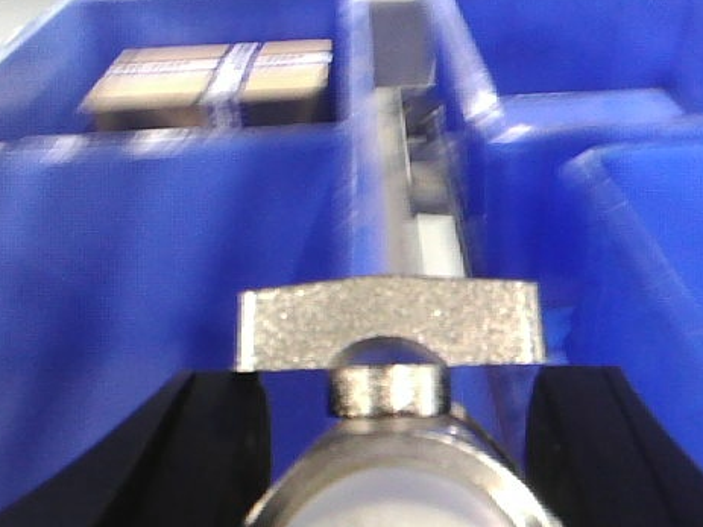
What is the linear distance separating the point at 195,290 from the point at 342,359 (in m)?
0.445

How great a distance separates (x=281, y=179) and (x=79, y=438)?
0.691ft

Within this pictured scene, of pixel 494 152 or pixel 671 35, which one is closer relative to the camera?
pixel 494 152

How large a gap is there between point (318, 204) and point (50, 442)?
0.228 meters

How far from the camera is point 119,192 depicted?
19.36 inches

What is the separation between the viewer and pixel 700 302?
1.731 feet

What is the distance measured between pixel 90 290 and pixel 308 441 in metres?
0.184

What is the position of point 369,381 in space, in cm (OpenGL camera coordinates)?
(0.3, -1.7, -11.1)

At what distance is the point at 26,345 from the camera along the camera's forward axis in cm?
55.8

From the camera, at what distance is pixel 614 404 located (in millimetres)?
99

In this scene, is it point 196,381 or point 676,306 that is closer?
point 196,381

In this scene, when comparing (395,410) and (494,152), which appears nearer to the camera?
(395,410)

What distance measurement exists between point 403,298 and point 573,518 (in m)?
0.038

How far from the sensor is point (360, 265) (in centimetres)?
42.2

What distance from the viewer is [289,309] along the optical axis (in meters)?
0.108

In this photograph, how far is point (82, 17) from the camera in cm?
80.8

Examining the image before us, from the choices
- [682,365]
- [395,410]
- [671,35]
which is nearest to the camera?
[395,410]

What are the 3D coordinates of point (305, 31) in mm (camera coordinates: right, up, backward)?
(-52, 266, -845)

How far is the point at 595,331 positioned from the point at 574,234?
0.071 meters

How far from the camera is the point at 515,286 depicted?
0.108m

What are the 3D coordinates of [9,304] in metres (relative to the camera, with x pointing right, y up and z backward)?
(-0.236, -0.027, -0.540)

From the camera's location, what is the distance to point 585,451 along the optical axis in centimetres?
9.1

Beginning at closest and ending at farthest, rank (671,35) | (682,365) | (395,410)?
(395,410) < (682,365) < (671,35)
